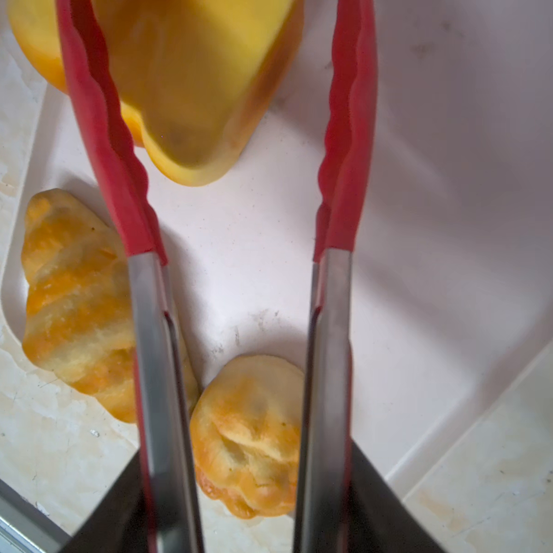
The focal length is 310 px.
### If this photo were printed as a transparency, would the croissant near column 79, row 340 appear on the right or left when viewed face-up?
left

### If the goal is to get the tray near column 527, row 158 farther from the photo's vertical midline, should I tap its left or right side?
left

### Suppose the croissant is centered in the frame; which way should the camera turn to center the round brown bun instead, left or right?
right

